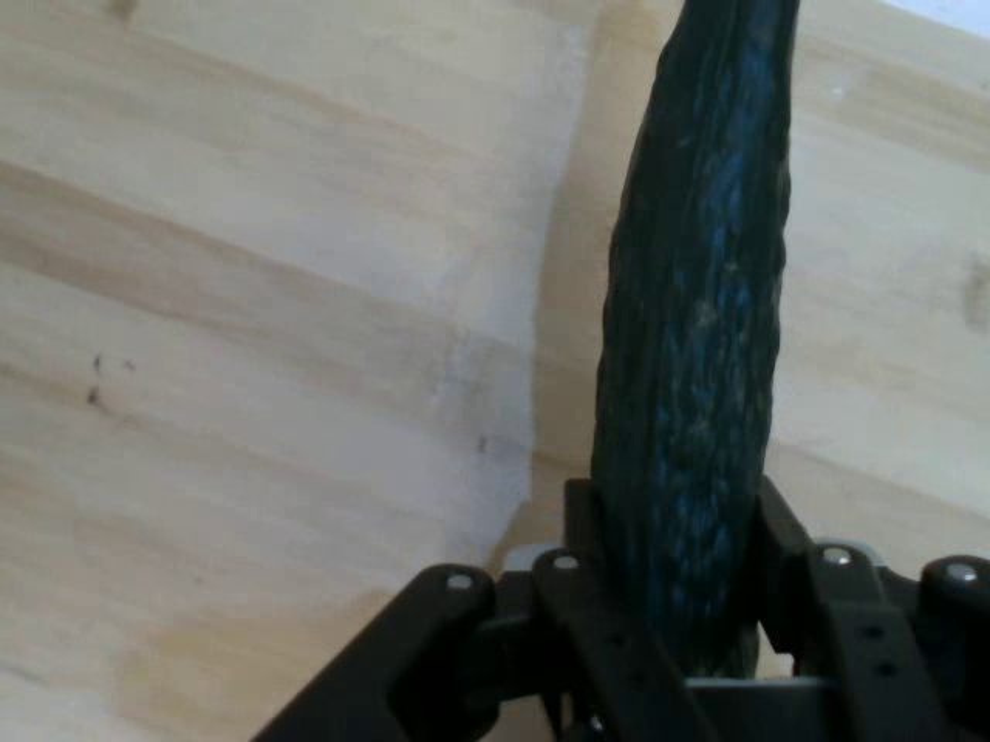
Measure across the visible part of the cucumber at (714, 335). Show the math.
True size ≈ 3.0 cm
Edges: (602, 327), (778, 340)
Size in the image = √((778 − 602)² + (340 − 327)²) = 176 px
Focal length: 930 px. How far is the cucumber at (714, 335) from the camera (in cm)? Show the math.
Depth = focal length × true size / size in the image = 930 × 3.0 / 176 = 15.9 cm
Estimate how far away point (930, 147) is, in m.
0.274
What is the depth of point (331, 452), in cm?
23.5
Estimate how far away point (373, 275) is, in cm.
24.9
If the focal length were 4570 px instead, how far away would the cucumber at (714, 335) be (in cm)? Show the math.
Depth = focal length × true size / size in the image = 4570 × 3.0 / 176 = 77.9 cm
